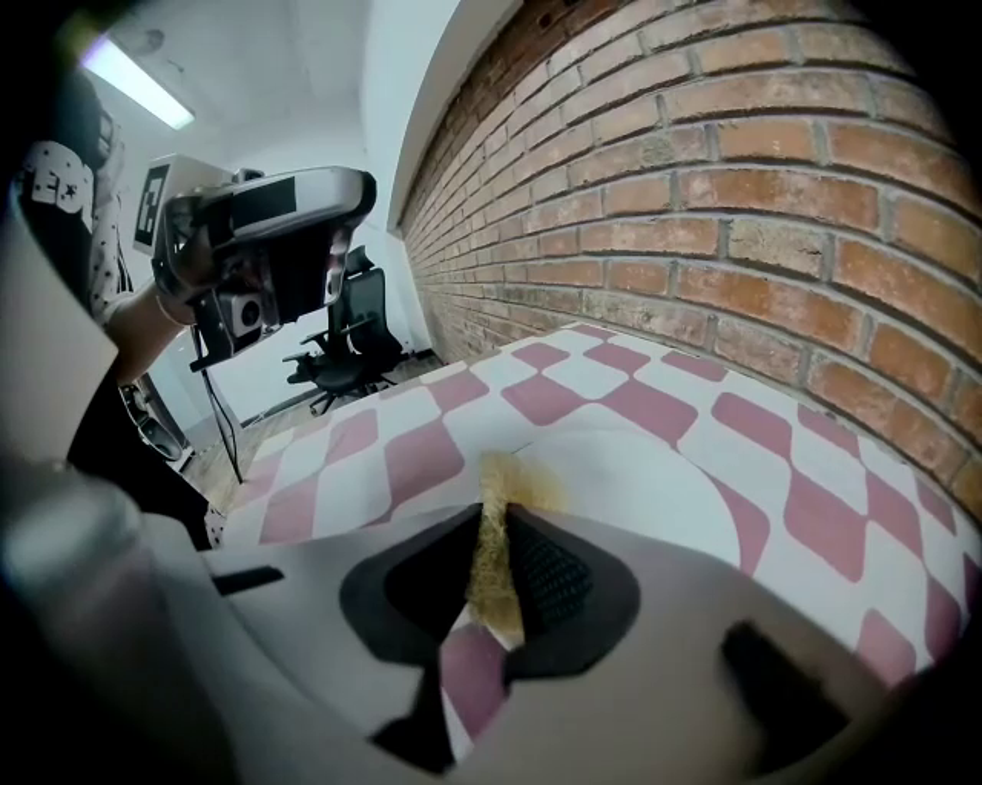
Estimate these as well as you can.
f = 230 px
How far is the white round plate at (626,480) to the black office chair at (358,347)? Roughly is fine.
189cm

